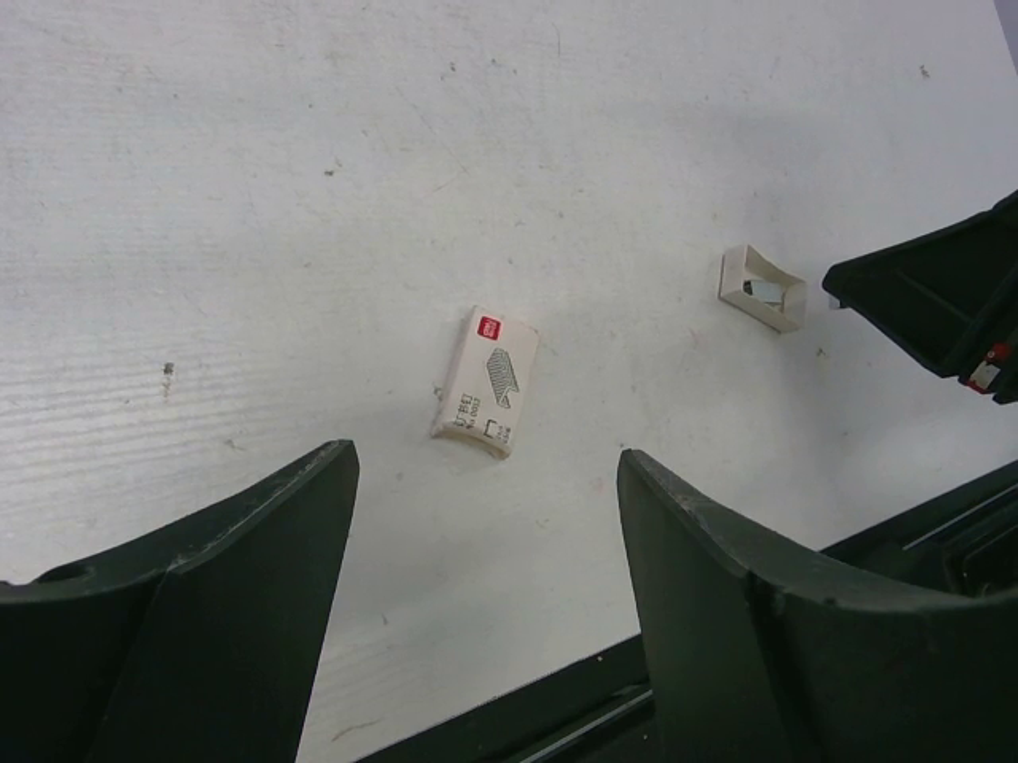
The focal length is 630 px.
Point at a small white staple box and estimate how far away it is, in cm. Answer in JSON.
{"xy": [489, 383], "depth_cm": 24.2}
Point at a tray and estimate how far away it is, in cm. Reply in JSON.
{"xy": [762, 286], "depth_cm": 34.9}
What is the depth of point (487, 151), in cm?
28.4
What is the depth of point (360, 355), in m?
0.238
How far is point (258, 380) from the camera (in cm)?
21.9
